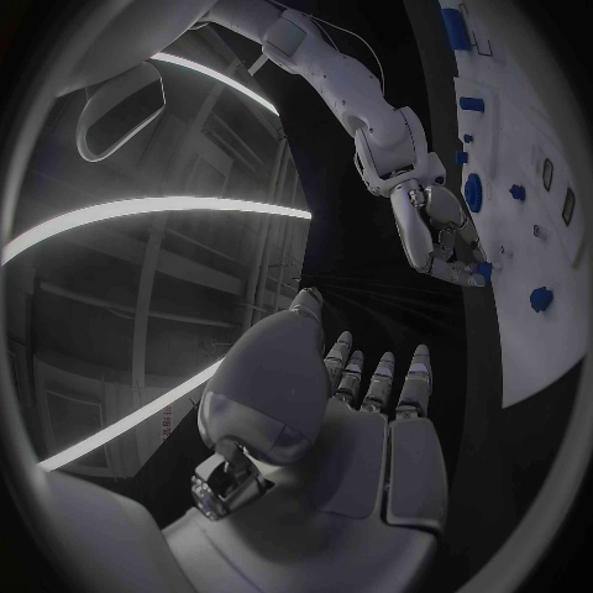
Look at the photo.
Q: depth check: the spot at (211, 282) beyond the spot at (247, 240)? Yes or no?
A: No.
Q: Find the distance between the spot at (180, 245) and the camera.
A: Roughly 1.87 m from the viewpoint.
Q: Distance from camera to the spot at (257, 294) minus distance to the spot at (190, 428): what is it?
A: It's 1.80 m farther away.
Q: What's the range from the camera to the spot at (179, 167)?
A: The spot at (179, 167) sits about 1.67 m away.
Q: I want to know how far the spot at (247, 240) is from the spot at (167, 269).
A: About 1.30 m apart.
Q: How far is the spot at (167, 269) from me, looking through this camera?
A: I'd say 1.67 m.
